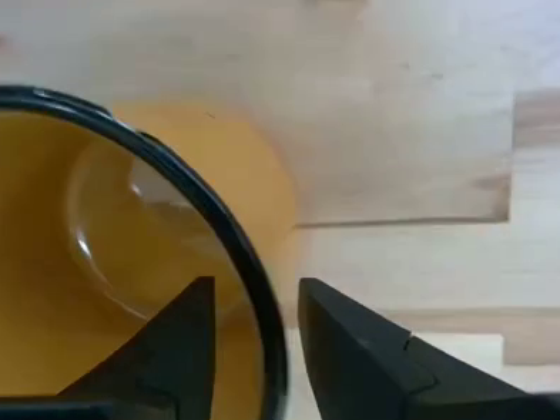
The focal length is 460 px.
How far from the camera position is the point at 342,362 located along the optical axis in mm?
82

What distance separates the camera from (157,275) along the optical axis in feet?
0.631

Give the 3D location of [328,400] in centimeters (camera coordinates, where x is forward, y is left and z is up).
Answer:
(8.8, -0.9, -3.6)

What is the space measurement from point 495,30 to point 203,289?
131 millimetres

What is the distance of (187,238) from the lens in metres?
0.189

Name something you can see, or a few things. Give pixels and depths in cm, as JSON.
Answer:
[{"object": "yellow mug", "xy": [56, 248], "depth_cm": 17.6}]

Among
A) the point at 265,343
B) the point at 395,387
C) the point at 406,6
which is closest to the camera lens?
the point at 395,387

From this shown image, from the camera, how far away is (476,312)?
0.606 ft

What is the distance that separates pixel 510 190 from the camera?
0.564ft

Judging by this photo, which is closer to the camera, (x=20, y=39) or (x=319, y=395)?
(x=319, y=395)

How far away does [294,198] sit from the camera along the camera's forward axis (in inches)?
7.22

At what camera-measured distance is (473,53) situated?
162 mm

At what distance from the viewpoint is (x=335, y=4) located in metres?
0.165

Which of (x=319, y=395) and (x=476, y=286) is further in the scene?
(x=476, y=286)

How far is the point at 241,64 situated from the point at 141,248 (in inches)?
3.34

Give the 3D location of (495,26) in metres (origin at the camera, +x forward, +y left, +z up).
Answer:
(0.160, -0.069, 0.060)

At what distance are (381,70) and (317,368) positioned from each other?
0.112m

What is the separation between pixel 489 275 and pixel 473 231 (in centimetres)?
1.8
